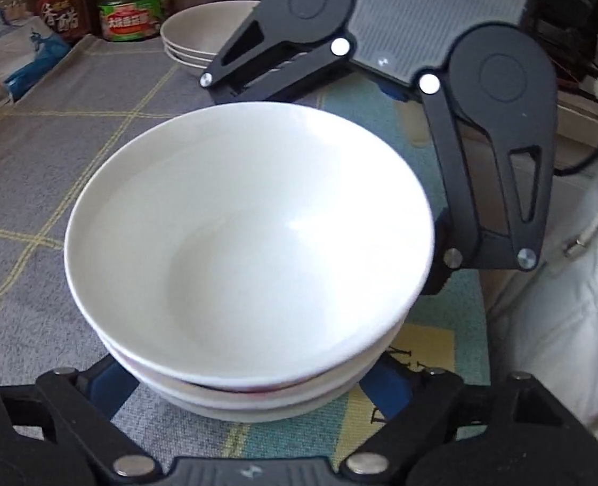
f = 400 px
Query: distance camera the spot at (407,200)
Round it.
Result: 11 cm or so.
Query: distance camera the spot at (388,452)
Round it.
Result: 6 cm or so.
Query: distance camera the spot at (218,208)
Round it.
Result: 15 cm or so.
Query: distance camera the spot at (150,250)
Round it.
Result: 13 cm or so.
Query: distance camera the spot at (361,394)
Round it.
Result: 15 cm or so.
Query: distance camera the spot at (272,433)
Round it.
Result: 14 cm or so.
